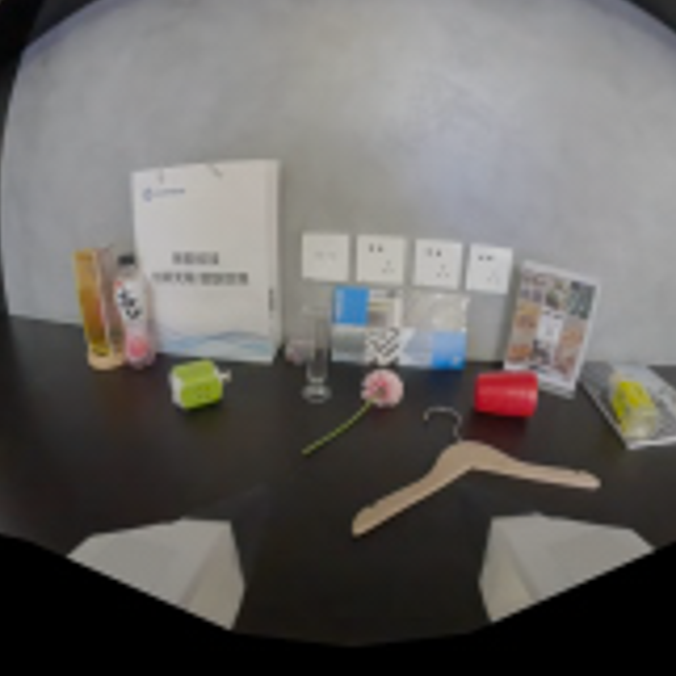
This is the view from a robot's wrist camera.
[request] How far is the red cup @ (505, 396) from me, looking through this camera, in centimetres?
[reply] 49.0cm.
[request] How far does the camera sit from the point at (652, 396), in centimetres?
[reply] 51.1cm.
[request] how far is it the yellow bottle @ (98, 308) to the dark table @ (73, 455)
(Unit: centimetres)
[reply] 30.3cm.
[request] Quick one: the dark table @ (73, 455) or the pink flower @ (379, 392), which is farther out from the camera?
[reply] The pink flower.
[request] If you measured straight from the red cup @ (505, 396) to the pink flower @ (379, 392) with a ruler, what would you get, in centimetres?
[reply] 19.0cm.
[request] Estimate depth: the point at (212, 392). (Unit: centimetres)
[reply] 52.2cm.
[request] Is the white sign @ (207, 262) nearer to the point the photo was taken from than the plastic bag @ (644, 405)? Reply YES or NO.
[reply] NO.
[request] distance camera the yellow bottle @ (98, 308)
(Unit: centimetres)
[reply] 57.6cm.
